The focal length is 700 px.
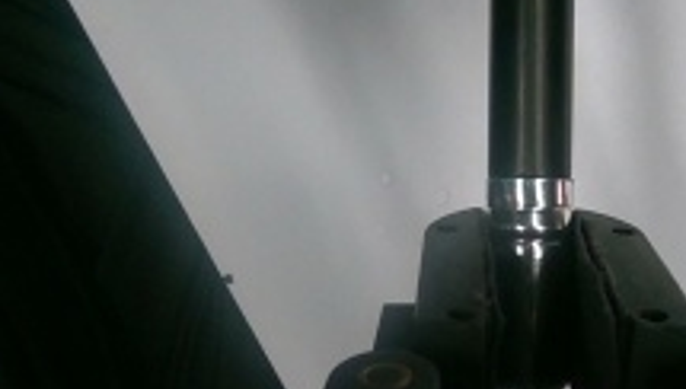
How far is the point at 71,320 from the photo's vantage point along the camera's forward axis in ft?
0.919

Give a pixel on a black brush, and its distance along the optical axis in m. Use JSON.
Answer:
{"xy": [531, 52], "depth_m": 0.083}

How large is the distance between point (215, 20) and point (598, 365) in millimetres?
146

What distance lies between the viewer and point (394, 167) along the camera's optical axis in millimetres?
188

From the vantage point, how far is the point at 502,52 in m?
0.084

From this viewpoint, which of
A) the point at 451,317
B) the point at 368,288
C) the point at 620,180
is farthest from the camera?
the point at 368,288

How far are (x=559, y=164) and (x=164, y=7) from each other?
138 mm

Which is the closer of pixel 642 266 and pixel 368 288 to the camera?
pixel 642 266

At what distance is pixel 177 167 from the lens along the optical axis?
203 millimetres

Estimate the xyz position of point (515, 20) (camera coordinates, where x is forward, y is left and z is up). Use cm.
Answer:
(8.3, -2.1, 2.1)

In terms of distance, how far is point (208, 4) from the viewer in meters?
0.190

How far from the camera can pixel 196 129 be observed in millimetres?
199

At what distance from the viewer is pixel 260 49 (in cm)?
19.0

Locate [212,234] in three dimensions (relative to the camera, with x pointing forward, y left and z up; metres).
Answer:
(0.206, 0.036, -0.012)

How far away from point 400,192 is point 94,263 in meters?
0.150

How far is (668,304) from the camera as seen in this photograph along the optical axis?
2.81 inches

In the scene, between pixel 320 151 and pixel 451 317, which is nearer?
pixel 451 317

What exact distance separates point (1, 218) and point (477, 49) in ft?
0.619

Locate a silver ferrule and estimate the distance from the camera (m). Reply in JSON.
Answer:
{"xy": [528, 192], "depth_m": 0.084}
